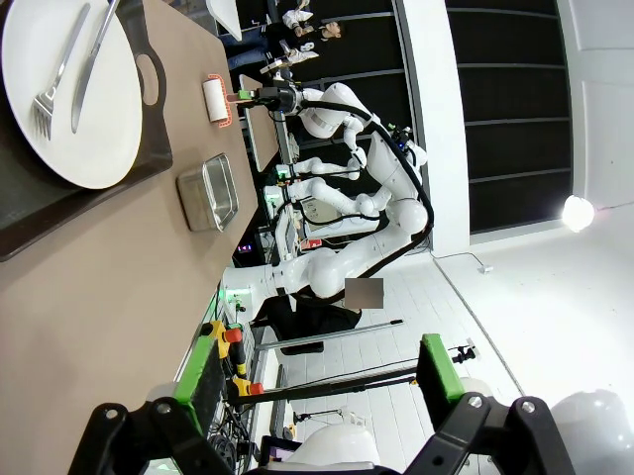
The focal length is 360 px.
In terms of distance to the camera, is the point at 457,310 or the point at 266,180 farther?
the point at 457,310

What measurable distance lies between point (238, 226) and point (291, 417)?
111.3 cm

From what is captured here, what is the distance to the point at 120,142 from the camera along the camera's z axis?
376 millimetres

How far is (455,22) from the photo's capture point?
4004 mm

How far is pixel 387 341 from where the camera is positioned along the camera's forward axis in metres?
3.603

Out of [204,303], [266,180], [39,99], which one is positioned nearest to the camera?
[39,99]

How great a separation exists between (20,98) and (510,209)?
5701mm

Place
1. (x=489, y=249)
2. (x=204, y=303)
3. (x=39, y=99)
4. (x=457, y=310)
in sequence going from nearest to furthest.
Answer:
(x=39, y=99) → (x=204, y=303) → (x=457, y=310) → (x=489, y=249)

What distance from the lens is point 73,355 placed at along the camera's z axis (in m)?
0.264

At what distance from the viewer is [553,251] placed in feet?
13.913

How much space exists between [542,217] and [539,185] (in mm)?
532

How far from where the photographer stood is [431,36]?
4.070 metres

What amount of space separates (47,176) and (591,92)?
5.749 meters

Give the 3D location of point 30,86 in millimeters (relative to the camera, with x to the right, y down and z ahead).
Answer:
(-245, -135, 217)

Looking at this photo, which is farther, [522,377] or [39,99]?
[522,377]

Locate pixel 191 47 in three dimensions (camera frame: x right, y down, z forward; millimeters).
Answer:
(-293, -465, 730)

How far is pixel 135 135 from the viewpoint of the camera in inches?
15.92

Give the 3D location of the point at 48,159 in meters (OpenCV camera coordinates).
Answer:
(-0.226, -0.071, 0.239)

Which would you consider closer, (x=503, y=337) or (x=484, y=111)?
(x=503, y=337)

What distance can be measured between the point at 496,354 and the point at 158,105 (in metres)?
3.364

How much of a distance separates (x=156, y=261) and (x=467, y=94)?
495.0 centimetres

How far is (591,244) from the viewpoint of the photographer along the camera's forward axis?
406.6 cm

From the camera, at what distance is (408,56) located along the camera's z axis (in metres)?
4.309
